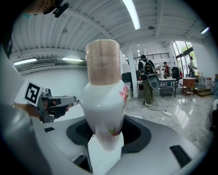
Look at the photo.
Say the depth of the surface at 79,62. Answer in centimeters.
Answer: 314.8
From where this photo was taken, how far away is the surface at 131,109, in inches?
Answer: 60.7
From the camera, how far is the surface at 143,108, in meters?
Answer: 1.437
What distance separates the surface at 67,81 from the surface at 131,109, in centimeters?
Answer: 390.5
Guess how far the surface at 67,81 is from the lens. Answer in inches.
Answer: 109.0
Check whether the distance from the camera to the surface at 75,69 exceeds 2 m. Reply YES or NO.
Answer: YES.
